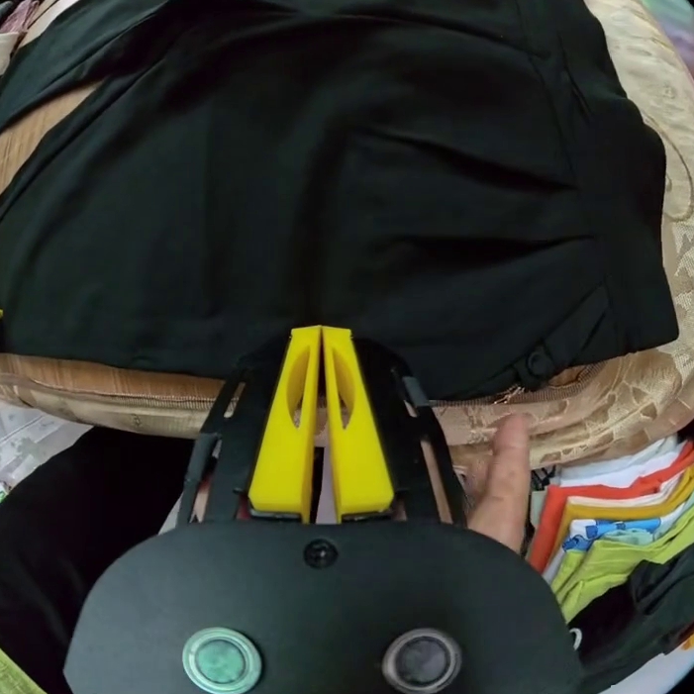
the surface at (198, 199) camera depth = 15cm
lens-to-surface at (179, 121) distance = 14cm
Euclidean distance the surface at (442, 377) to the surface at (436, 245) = 8cm
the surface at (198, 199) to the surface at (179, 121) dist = 7cm
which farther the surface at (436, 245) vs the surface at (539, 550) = the surface at (539, 550)
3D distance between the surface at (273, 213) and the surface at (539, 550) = 43cm
